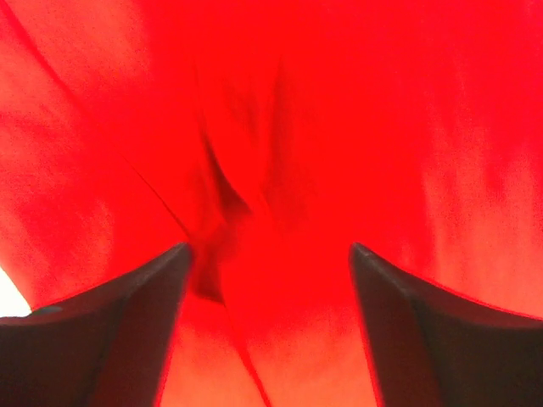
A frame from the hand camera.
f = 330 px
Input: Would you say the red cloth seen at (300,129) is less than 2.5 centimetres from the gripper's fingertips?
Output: no
